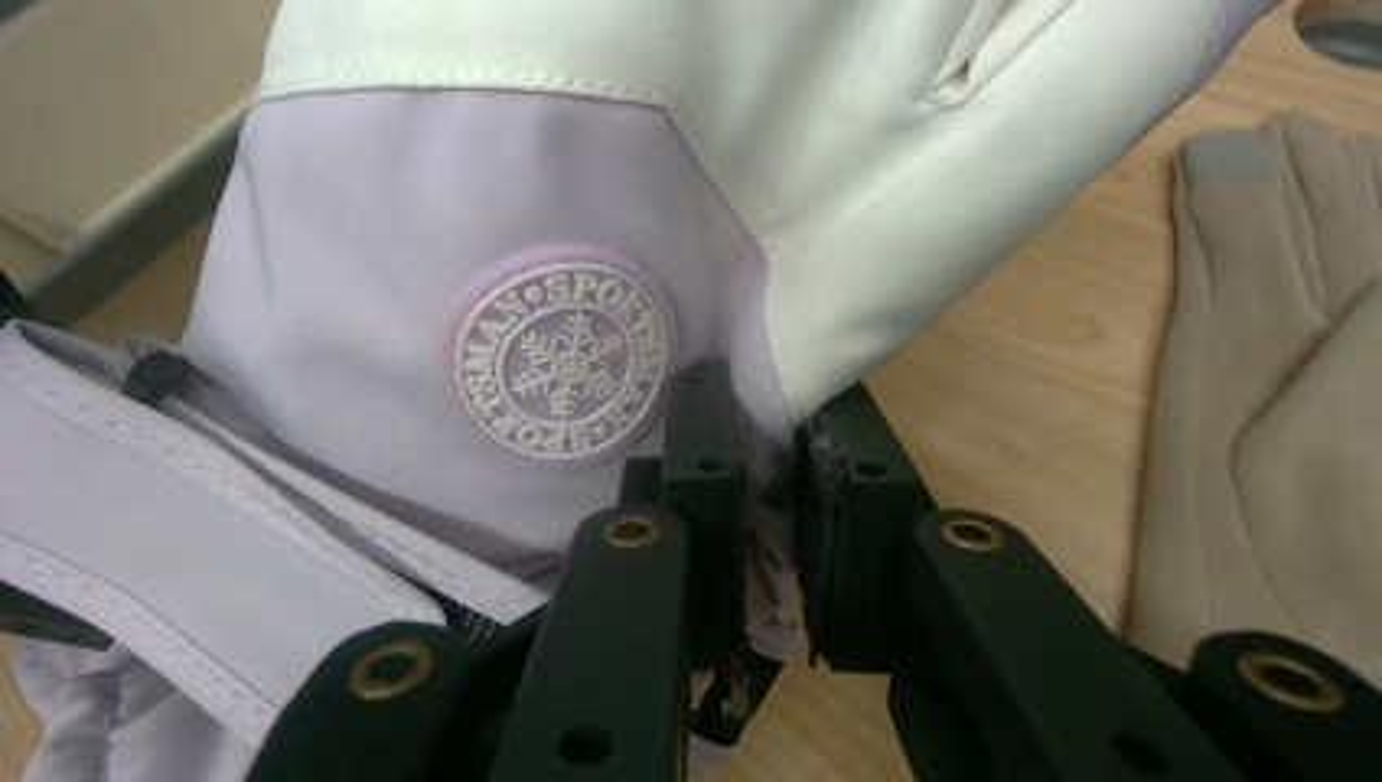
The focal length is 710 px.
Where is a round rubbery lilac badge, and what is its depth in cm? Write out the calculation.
Position in the image: (562, 360)
Opposite edges: (473, 417), (656, 303)
Apparent size = √((656 − 473)² + (417 − 303)²) = 216 px
True size ≈ 2.7 cm
Depth = focal length × true size ÷ apparent size = 710 × 2.7 ÷ 216 = 8.9 cm
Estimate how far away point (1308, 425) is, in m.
0.192
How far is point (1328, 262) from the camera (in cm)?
21.2
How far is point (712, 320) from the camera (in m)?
0.094
